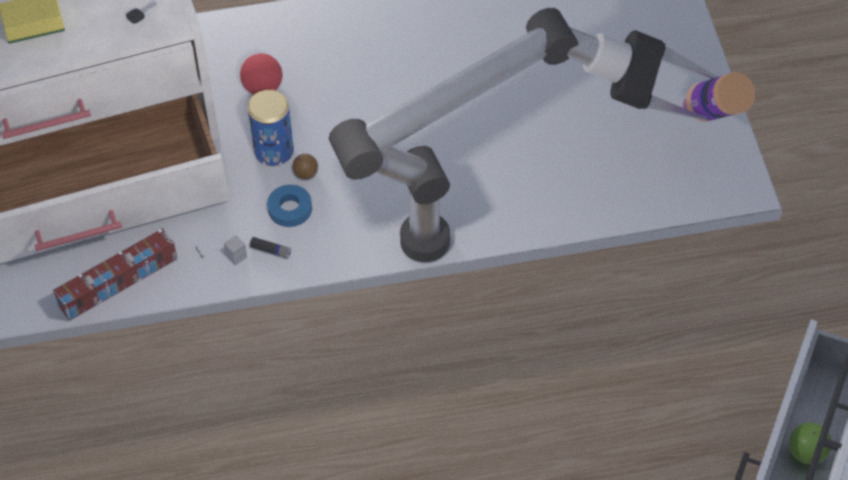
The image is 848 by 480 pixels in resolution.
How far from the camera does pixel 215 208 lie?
3017 mm

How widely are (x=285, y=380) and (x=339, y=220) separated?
625mm

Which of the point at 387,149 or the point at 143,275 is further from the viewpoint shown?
the point at 143,275

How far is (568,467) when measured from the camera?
3.422 m

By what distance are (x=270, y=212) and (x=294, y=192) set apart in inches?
2.11

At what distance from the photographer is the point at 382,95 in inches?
123.86

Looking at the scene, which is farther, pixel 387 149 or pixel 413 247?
pixel 413 247

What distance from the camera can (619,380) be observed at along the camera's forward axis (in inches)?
138.82

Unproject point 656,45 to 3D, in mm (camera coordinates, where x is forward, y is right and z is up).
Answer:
(2920, 362, 303)

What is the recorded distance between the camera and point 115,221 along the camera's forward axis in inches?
114.74

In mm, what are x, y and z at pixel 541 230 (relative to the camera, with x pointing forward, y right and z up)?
(2983, 187, 15)

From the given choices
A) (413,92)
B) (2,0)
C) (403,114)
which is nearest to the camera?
(403,114)

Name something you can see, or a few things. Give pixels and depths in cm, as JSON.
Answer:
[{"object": "battery", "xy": [270, 247], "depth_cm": 295.1}, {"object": "block", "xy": [235, 250], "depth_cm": 292.4}]

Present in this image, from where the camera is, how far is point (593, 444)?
3.449 m

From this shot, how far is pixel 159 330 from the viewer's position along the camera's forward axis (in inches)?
141.89

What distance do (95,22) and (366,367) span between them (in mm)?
960

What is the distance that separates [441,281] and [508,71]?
90.6 cm

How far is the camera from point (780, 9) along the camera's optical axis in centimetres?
405.1
